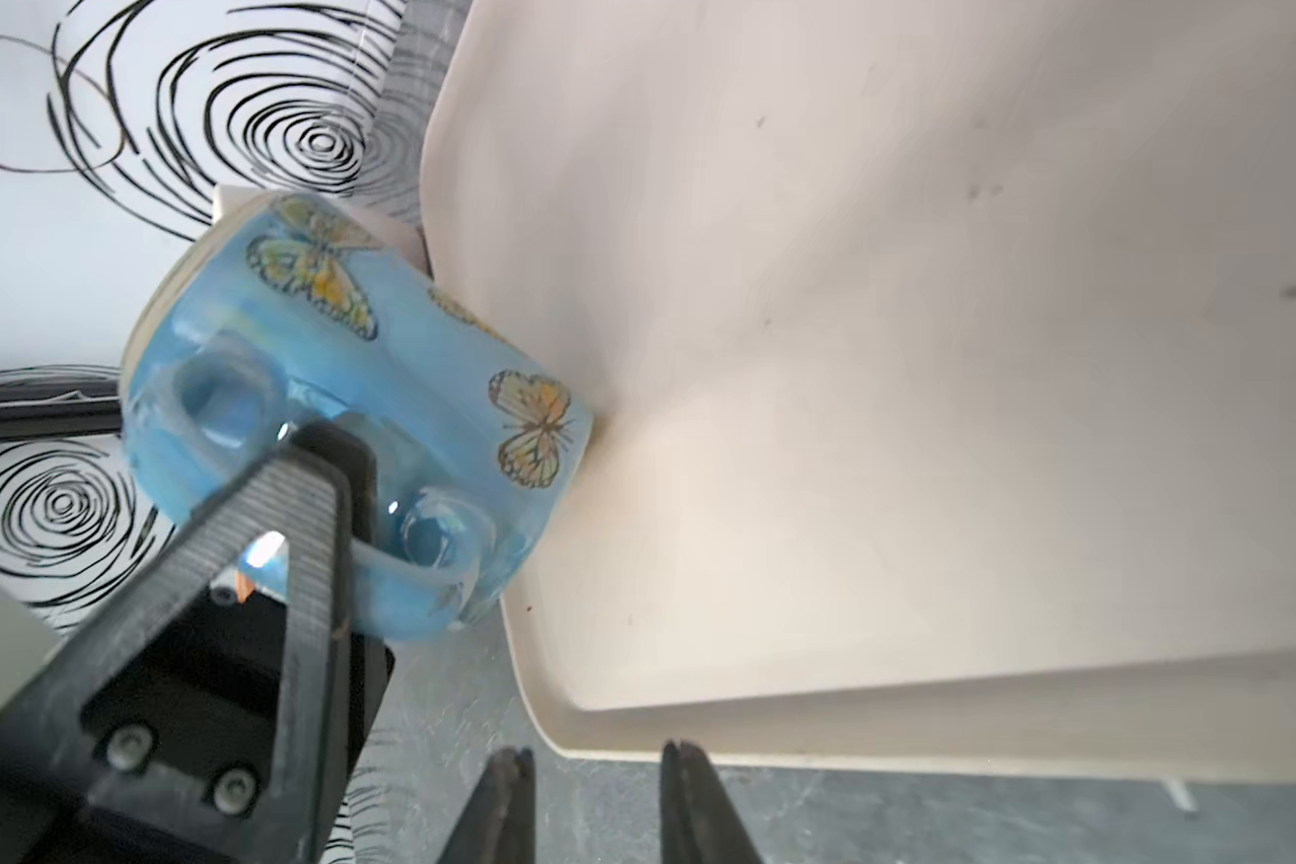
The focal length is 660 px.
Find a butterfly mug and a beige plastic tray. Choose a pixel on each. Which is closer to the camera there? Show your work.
Butterfly mug: pixel (291, 327), depth: about 16.0 cm
Beige plastic tray: pixel (994, 172), depth: about 11.5 cm
Depths: 11.5 < 16.0
Closer: beige plastic tray
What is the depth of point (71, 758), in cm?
12.2
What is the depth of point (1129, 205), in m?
0.100
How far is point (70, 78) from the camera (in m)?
0.431
